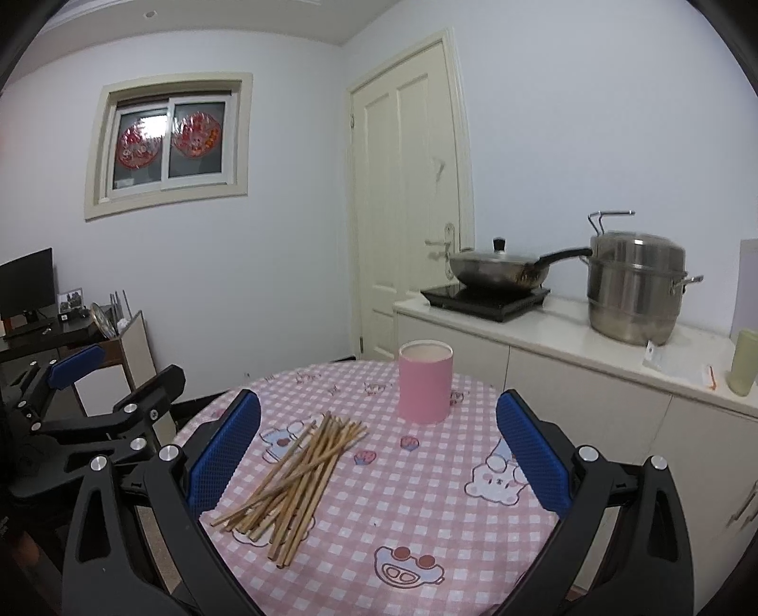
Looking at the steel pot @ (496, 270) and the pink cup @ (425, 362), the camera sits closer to the pink cup.
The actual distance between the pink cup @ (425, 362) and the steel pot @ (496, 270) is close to 17.4 inches.
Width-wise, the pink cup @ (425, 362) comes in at 3.0 inches.
